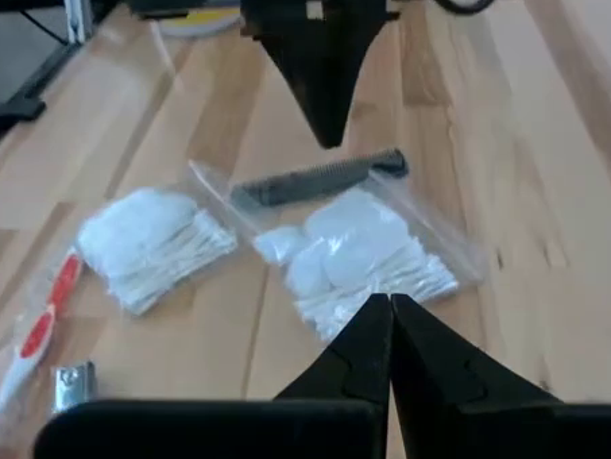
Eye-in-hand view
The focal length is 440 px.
> How far are the spot at 219,168 and the comb at pixel 323,177 from each other?
83 millimeters
> Could you estimate how far the comb at pixel 323,177 is from the camera?
313 millimeters
> Is it the spot at 509,134 or the spot at 461,301 that's closer to the camera?
the spot at 461,301
> camera to the spot at 598,126 distance pls
298 millimeters
> Along the viewing direction, how far away is the spot at 219,168?
342 millimeters
> What is the distance between the spot at 103,382 and the spot at 23,432, measured point to point?
41 millimeters
